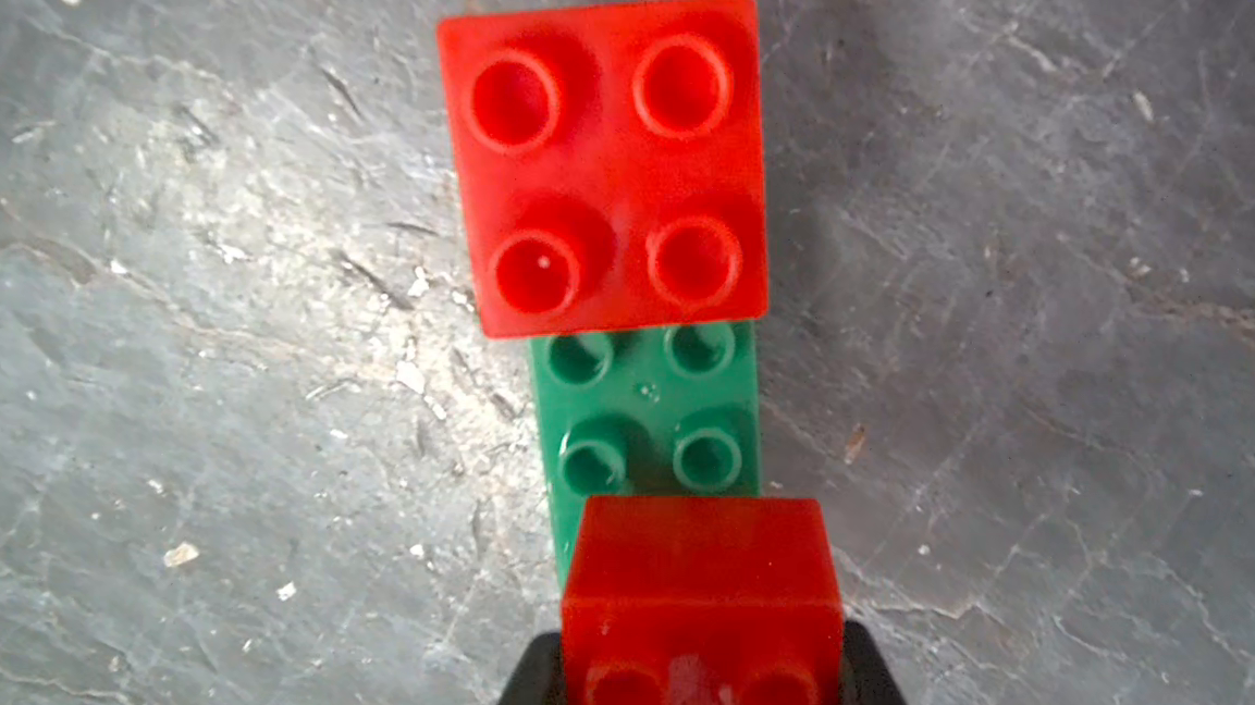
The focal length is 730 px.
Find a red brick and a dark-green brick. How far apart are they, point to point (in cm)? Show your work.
Red brick: pixel (696, 568), depth ~ 8.7 cm
Dark-green brick: pixel (647, 415), depth ~ 10.0 cm
Offset in the image plane ~ 1.6 cm
Depth offset = 10.0 - 8.7 = 1.3 cm
Total distance = sqrt(offset in the image plane**2 + depth offset**2) = sqrt(1.6**2 + 1.3**2) = 2.1 cm
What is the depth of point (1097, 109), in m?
0.11
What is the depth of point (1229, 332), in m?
0.12
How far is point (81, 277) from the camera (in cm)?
11.7
